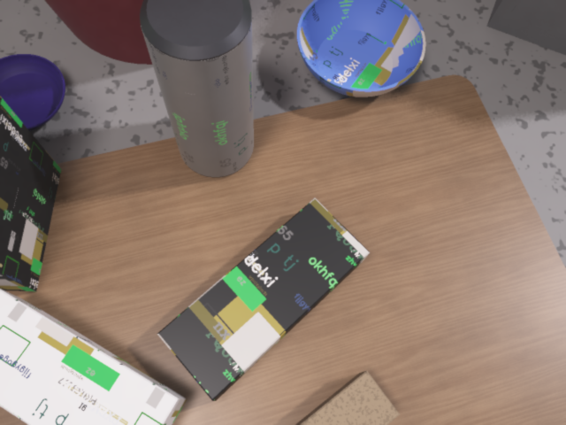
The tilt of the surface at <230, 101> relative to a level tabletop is 90°.
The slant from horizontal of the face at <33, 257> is 90°.
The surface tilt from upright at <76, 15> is 11°.
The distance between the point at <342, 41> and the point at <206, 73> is 19.0 cm.
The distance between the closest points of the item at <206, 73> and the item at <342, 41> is 5.5 cm.
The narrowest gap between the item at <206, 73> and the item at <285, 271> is 5.5 cm.
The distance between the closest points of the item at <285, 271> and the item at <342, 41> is 8.3 cm.
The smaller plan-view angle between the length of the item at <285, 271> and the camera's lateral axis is 43°.
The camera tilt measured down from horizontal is 69°.
